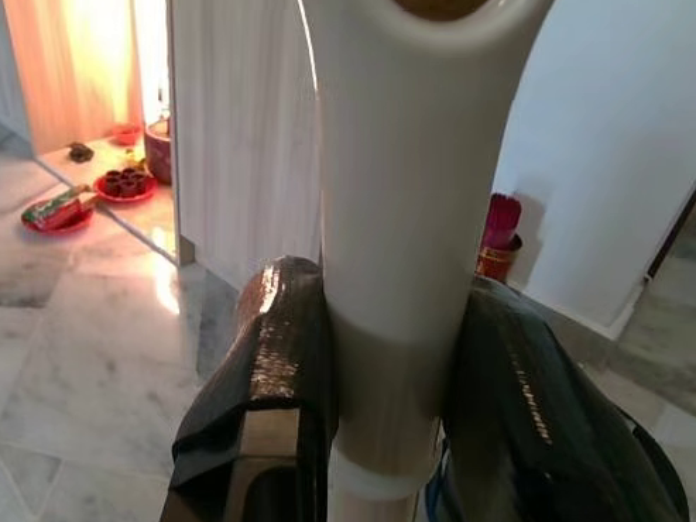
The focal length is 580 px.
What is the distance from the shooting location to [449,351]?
8.7cm

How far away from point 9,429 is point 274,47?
77.2 cm

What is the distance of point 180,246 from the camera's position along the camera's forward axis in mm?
1324

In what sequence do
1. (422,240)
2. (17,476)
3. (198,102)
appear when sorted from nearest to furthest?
(422,240), (17,476), (198,102)

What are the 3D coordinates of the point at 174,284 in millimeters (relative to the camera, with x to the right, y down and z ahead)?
(-396, 54, 1316)

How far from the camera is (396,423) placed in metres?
0.093

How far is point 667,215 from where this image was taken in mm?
1072

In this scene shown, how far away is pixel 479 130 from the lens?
0.066 m

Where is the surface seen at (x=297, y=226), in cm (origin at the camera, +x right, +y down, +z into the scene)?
(-9.1, -6.1, 103.6)

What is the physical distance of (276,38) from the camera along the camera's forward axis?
2.925ft

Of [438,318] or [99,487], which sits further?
[99,487]

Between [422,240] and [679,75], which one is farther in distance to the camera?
[679,75]

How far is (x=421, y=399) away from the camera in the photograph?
9.2 cm

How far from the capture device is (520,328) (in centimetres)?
8.2

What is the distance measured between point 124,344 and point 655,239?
1.056 m

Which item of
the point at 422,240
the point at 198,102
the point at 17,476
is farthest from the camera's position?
the point at 198,102

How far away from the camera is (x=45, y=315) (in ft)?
3.890

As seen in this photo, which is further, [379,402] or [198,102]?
[198,102]

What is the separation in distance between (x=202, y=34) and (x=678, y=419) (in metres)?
1.193

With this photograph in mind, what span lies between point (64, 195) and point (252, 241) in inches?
24.50

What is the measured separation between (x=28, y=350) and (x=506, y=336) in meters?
1.215

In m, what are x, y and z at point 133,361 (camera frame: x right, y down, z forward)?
(-0.415, 0.196, 1.114)

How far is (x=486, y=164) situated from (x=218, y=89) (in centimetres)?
102.7
